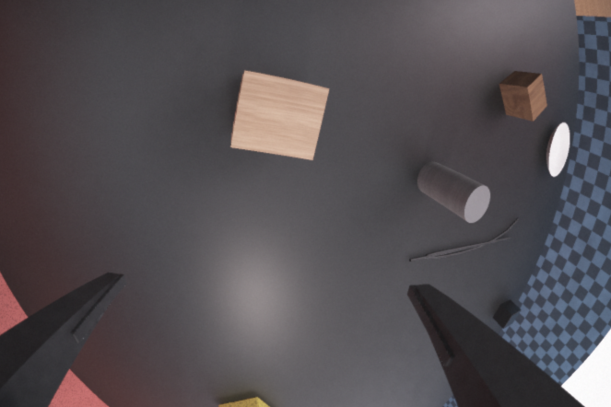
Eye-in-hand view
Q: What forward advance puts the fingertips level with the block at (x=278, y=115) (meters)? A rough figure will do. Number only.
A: 0.08
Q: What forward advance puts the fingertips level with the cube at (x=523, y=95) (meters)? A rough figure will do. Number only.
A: 0.14
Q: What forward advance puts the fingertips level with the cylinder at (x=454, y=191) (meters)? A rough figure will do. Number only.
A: 0.11
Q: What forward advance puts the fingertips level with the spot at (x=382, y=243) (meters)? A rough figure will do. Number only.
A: 0.16
